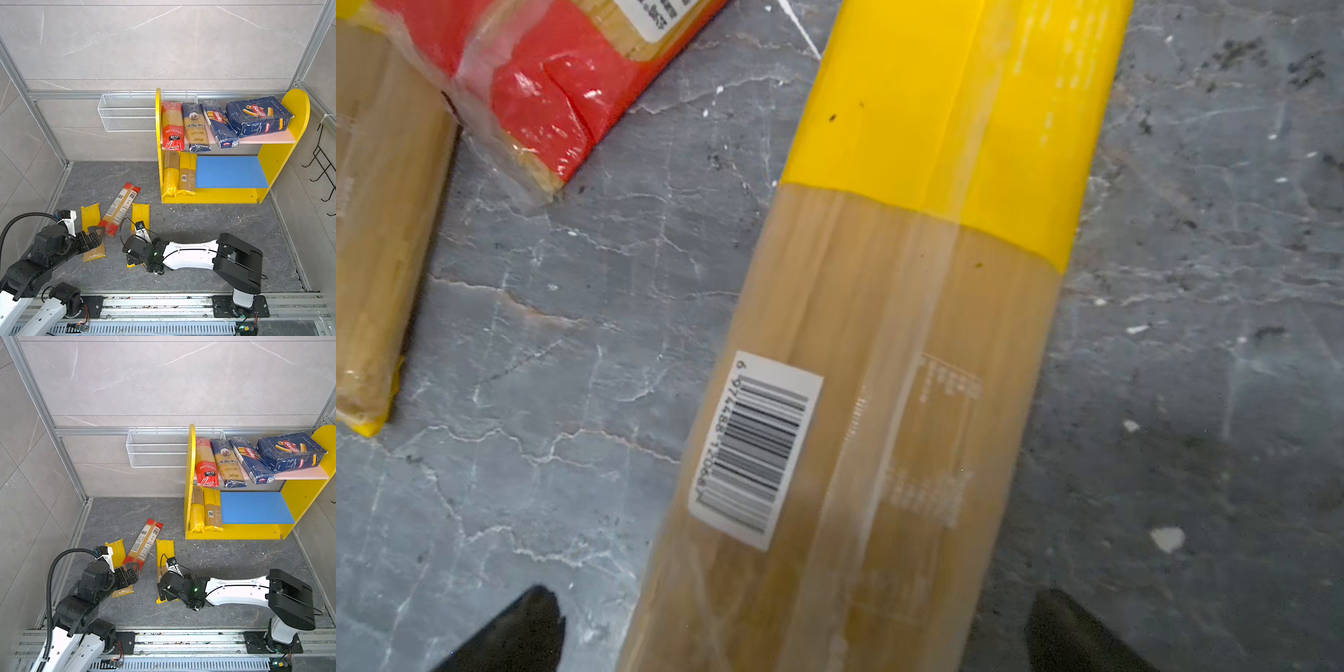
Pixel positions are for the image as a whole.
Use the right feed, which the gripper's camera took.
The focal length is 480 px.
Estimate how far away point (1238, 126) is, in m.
0.145
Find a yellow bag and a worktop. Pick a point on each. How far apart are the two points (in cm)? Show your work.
Yellow bag: at (883, 321), depth ~ 11.6 cm
Worktop: at (1256, 277), depth ~ 13.5 cm
Gap across the image ~ 11.0 cm
Depth gap = 13.5 - 11.6 = 1.9 cm
Distance = sqrt(gap across the image**2 + depth gap**2) = sqrt(11.0**2 + 1.9**2) = 11.2 cm
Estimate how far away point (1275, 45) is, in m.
0.149
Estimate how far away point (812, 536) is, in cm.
10.5
